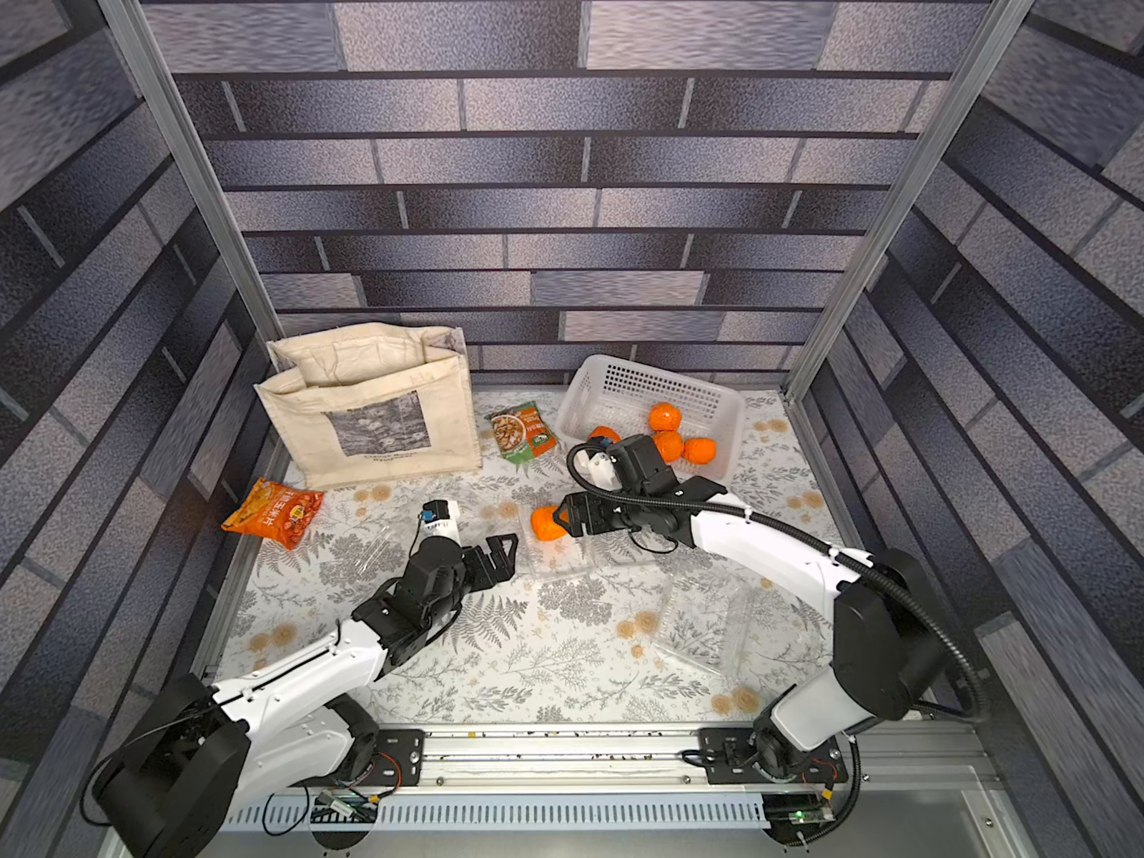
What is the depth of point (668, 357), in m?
1.221
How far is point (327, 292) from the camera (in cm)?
107.6
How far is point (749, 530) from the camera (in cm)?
56.1
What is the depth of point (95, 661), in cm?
68.1
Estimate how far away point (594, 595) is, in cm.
91.4
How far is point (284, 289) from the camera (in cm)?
106.6
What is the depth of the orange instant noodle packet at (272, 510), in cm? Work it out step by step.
Edges: (264, 536), (280, 483)
Real span ~ 10.6 cm
Span in pixels = sqrt((280 - 264)**2 + (536 - 483)**2) = 55 px
Focal length ~ 520 px
Depth = focal length * real span / span in pixels = 520 * 10.6 / 55 = 100.2 cm
